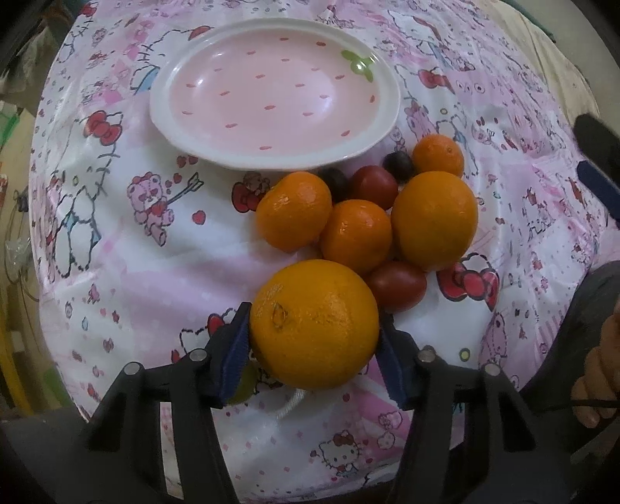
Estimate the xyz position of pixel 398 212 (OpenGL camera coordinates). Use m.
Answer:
(0.050, 0.021, -0.130)

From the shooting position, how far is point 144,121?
0.130 metres

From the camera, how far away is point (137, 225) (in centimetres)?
11.7

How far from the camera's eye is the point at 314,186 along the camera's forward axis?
123mm

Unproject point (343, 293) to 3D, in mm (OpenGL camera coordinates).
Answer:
(13, -18, -94)

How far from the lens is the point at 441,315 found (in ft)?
0.447

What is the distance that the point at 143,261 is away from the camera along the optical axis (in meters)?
0.115

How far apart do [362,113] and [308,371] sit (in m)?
0.180

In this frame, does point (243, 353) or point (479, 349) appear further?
point (479, 349)

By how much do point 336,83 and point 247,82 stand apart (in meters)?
0.079

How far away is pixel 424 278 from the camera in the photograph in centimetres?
13.1

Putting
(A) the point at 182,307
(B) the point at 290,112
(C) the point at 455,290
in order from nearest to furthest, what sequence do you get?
(A) the point at 182,307 < (C) the point at 455,290 < (B) the point at 290,112

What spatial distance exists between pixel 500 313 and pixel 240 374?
0.607 feet

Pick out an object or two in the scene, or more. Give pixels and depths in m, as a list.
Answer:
- pink strawberry-patterned plate (390, 93): 0.160 m

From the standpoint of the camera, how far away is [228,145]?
139mm

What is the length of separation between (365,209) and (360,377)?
0.095 meters

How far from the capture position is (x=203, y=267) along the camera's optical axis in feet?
0.413

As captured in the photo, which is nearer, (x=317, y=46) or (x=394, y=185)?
(x=394, y=185)
